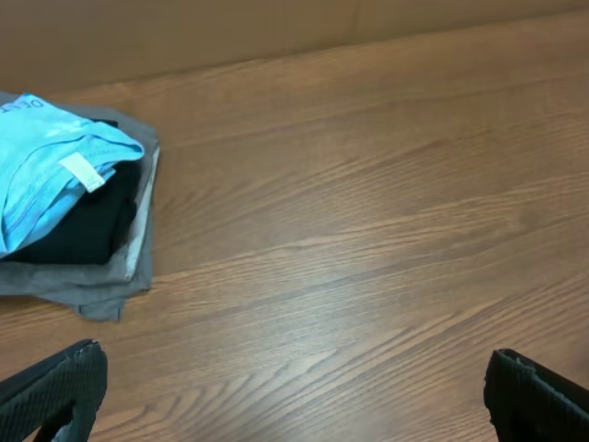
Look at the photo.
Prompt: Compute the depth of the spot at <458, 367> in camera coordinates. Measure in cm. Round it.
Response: Seen from the camera, the spot at <458, 367> lies at a depth of 53 cm.

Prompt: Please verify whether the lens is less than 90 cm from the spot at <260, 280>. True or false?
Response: true

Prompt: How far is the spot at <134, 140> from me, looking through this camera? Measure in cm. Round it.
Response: From where the picture was taken, the spot at <134, 140> is about 54 cm away.

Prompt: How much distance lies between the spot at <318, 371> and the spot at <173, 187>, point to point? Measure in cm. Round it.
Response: The distance separating the spot at <318, 371> and the spot at <173, 187> is roughly 35 cm.

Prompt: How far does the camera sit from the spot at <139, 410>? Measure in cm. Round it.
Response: Along the camera's viewing axis, the spot at <139, 410> is 49 cm out.

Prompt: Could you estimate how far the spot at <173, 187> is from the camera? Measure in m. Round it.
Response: The spot at <173, 187> lies at roughly 0.62 m from the camera.

